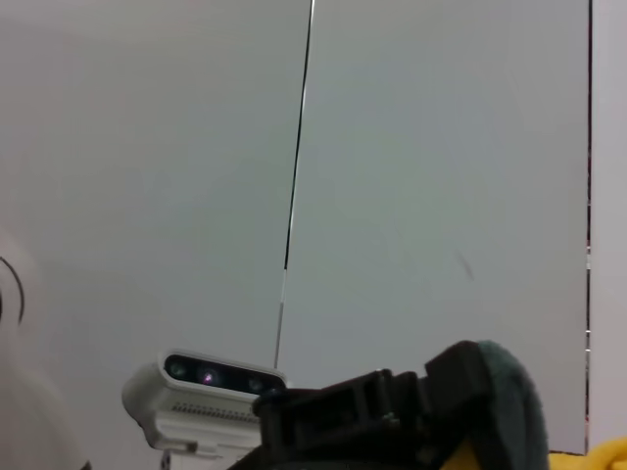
How far does the camera sit from the point at (39, 225) (centimetres)? Round it.
63 cm.

Depth estimate for the point at (384, 230), please. Report lengths in centimetres. Round it.
71 cm.

For the log: distance between the point at (384, 230) and the point at (456, 201) (centimetres)? Round it.
10 cm.

From the camera, how far is the point at (175, 311) (centimetres)? Round it.
66 cm.

If you stretched a string from the point at (39, 225) straight to the point at (16, 140), how long would it be (centimetres)? Round it.
9 cm.

